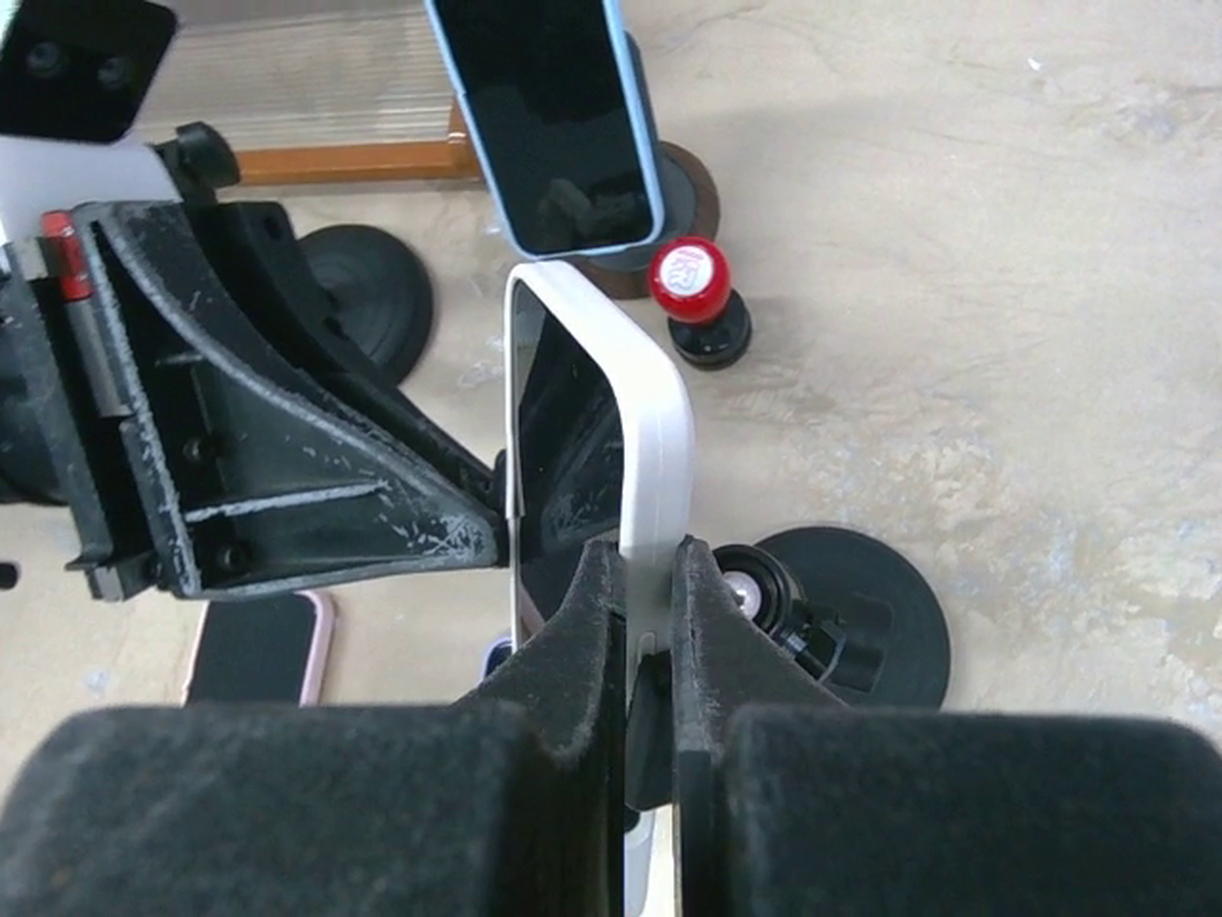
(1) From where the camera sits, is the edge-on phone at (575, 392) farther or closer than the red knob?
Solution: closer
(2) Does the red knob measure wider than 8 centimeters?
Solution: No
